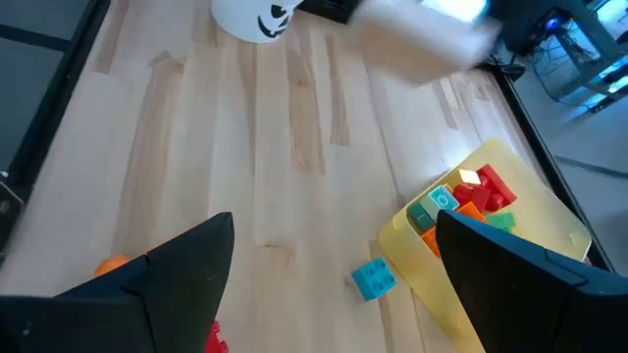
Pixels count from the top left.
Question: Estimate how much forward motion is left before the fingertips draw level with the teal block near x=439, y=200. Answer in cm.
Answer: About 24.7 centimeters.

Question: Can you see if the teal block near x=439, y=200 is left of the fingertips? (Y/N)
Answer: N.

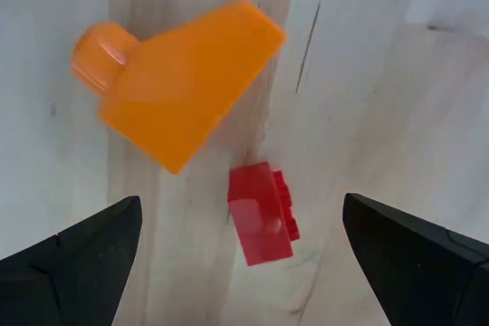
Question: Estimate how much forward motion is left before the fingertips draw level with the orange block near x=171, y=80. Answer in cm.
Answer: About 0.8 centimeters.

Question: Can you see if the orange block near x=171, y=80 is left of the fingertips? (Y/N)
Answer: Y.

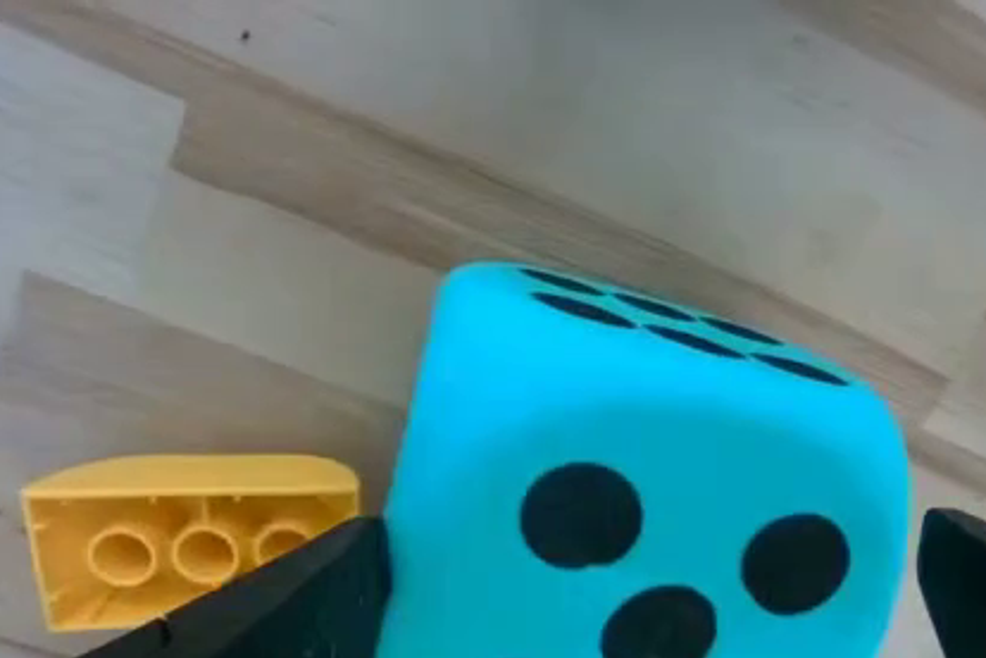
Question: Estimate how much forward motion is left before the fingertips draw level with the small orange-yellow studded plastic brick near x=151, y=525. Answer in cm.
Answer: About 4.2 centimeters.

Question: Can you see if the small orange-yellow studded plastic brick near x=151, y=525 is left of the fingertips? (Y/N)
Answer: Y.

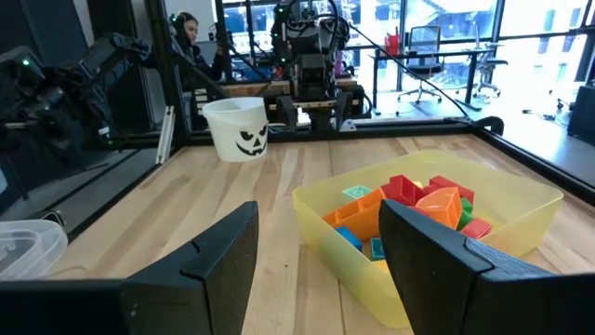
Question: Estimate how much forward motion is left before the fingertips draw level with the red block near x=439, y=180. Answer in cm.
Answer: About 31.0 centimeters.

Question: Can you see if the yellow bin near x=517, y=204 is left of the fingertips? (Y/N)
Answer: N.

